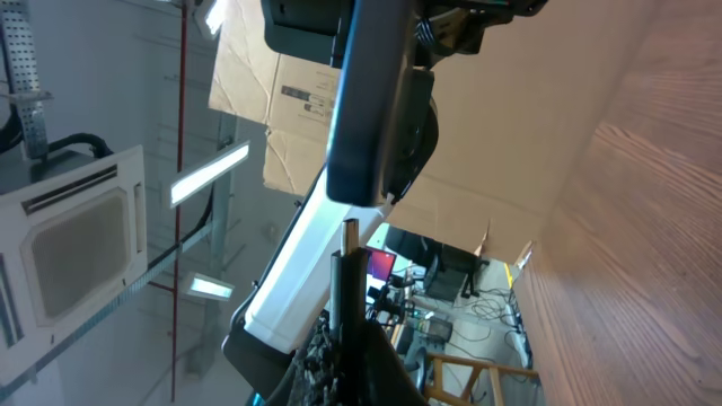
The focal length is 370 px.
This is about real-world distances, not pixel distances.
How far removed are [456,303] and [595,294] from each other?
319.2 centimetres

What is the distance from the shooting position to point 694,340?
38.2cm

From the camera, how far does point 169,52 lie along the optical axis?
2.71 meters

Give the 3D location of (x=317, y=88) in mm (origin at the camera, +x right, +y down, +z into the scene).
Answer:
(-84, -236, 766)

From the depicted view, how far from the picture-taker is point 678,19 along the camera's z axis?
583 millimetres

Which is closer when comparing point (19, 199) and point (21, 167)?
point (19, 199)

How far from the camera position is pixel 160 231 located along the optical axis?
3.16 meters

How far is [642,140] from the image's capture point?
0.57 metres

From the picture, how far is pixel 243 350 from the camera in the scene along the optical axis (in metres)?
0.32

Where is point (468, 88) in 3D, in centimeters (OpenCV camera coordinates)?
(22.8, -23.1, 74.8)

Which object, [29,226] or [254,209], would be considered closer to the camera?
[29,226]

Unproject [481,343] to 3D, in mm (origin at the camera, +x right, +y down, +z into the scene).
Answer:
(1091, 1254, 3218)

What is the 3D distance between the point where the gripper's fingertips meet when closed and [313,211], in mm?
186

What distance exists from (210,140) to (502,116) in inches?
121.95

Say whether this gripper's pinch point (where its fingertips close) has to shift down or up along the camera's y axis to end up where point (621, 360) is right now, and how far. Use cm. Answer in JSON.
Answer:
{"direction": "down", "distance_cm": 17.1}

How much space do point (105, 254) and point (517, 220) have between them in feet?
6.91

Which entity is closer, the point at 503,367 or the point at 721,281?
the point at 721,281

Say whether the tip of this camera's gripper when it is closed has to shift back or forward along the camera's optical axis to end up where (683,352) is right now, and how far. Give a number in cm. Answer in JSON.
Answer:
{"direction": "forward", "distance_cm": 29.5}

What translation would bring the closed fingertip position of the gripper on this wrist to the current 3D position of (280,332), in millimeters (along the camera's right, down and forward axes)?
(-65, 76, 215)

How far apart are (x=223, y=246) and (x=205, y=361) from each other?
156.1 centimetres

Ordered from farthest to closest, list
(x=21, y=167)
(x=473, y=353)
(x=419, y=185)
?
(x=473, y=353) → (x=21, y=167) → (x=419, y=185)

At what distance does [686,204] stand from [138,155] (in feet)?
7.50

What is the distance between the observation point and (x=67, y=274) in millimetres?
1795

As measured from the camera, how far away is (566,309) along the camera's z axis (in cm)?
62.4

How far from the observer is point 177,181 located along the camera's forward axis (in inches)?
96.85

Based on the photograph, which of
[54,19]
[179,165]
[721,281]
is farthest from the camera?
[179,165]

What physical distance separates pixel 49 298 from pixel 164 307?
205.2cm
